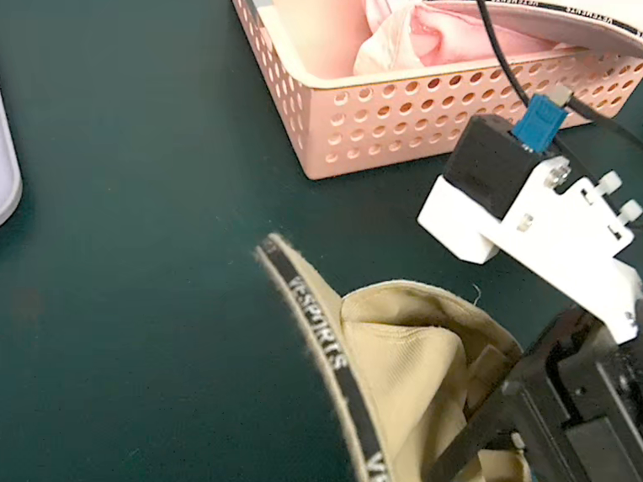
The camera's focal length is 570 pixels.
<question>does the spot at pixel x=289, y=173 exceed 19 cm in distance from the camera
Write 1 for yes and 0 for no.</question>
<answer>1</answer>
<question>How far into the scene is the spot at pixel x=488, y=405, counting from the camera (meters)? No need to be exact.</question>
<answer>about 0.19 m</answer>
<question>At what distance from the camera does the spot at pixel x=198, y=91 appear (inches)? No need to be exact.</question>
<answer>about 17 in</answer>
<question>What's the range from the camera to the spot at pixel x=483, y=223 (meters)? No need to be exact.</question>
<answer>about 0.19 m</answer>
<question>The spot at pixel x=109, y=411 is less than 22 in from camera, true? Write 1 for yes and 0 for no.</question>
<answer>1</answer>
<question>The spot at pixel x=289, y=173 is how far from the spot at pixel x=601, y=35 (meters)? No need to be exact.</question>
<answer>about 0.20 m</answer>
